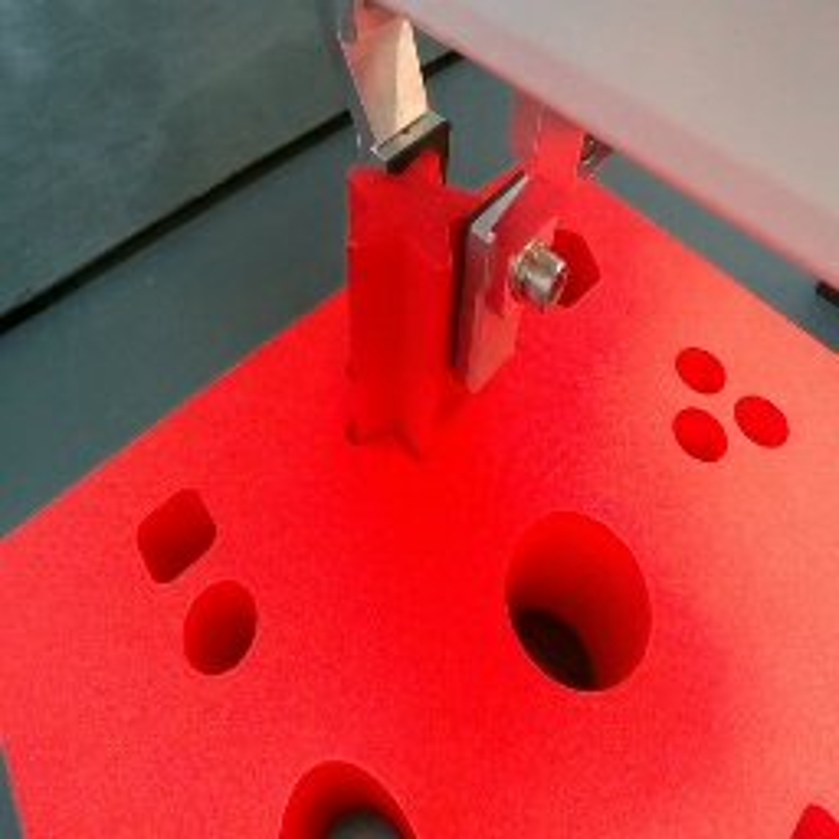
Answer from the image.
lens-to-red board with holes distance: 15 cm.
